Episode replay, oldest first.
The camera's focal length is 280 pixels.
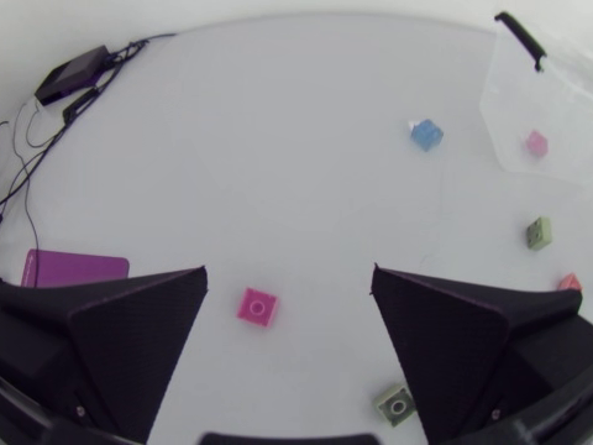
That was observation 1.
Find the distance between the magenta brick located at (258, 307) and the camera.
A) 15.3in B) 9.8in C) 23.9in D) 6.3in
B) 9.8in
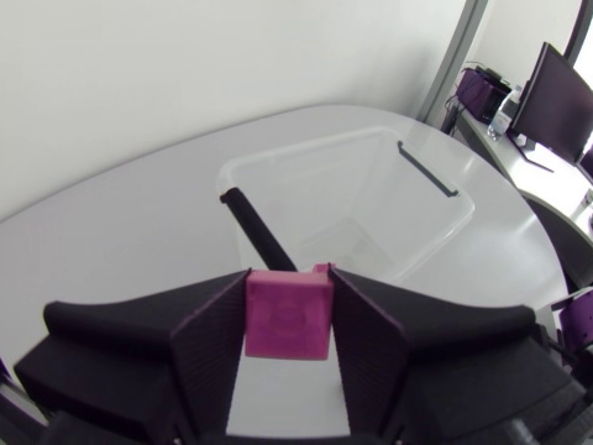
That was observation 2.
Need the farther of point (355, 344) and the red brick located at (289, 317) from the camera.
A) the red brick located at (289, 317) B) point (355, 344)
A) the red brick located at (289, 317)
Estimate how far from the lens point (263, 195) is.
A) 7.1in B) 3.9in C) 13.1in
C) 13.1in
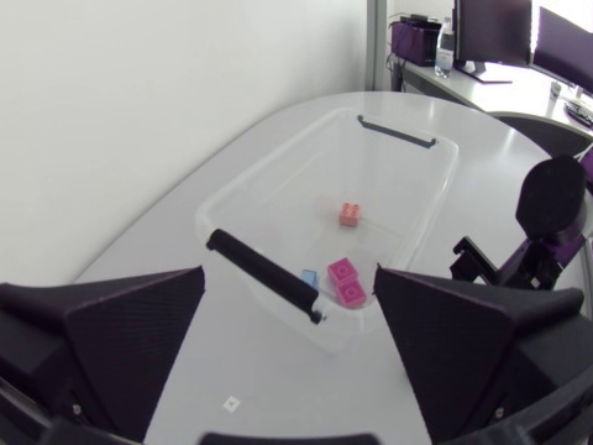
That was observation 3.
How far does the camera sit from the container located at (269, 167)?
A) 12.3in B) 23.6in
A) 12.3in
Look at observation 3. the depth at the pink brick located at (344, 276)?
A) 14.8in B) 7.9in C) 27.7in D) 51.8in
A) 14.8in
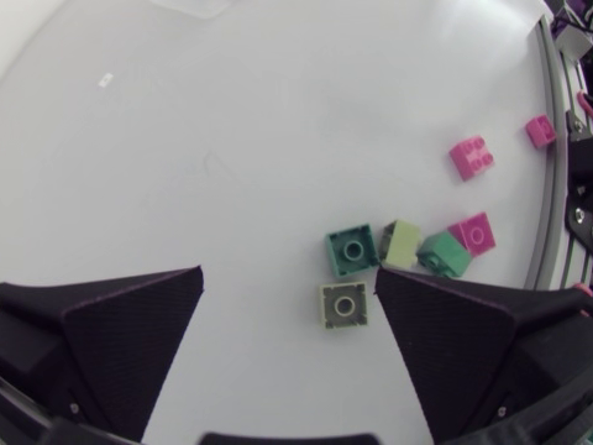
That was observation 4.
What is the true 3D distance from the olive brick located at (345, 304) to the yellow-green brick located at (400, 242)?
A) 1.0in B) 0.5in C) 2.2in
C) 2.2in
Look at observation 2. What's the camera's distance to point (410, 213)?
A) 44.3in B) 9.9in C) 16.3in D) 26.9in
C) 16.3in
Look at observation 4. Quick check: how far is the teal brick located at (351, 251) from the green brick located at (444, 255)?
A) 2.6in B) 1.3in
A) 2.6in
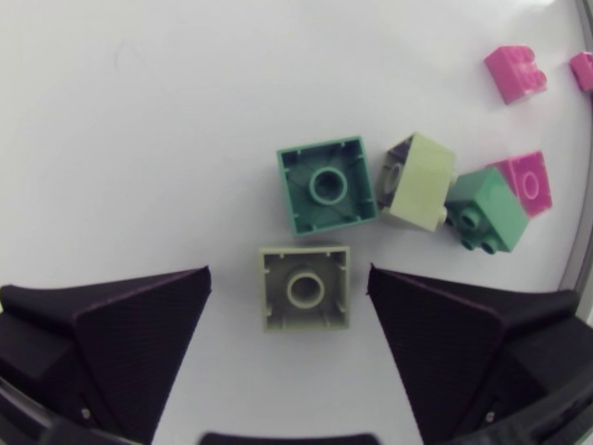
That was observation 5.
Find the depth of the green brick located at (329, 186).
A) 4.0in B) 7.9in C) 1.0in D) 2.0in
A) 4.0in
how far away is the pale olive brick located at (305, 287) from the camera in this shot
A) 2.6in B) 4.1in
B) 4.1in
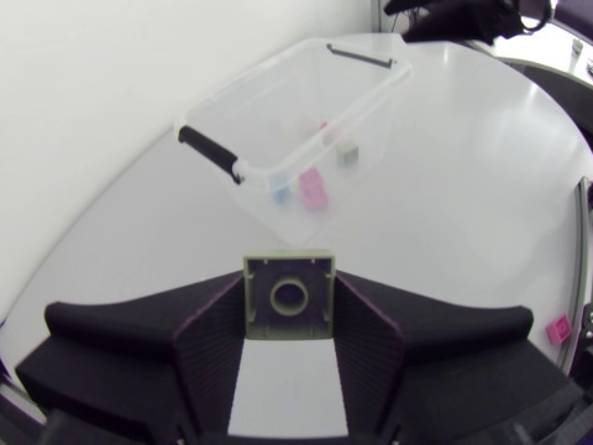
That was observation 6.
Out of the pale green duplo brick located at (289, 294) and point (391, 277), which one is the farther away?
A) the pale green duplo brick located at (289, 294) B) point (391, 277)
B) point (391, 277)
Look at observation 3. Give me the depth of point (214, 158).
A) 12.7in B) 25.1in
B) 25.1in
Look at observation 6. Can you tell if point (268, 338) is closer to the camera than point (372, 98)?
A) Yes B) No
A) Yes
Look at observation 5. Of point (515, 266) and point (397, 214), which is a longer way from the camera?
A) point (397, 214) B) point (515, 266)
B) point (515, 266)
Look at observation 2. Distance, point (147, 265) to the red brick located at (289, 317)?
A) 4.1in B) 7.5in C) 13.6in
C) 13.6in
